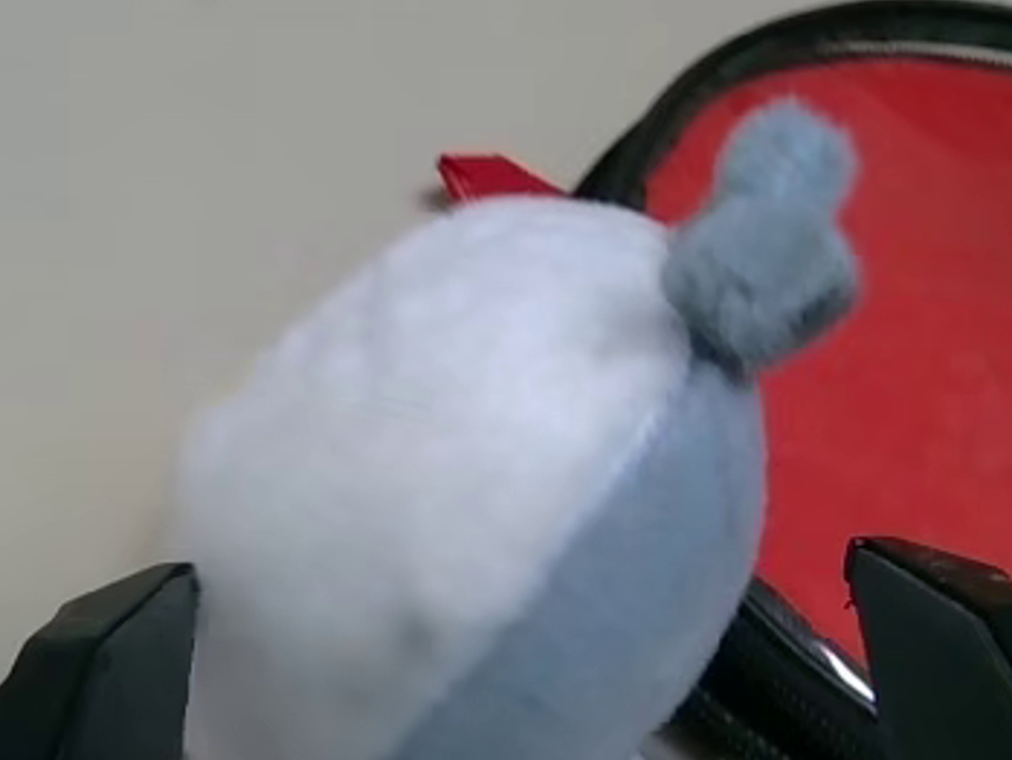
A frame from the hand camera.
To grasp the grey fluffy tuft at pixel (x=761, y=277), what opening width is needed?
1.6 centimeters
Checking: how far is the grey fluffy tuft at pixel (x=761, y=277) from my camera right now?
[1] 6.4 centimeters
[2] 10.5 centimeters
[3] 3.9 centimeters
[2]
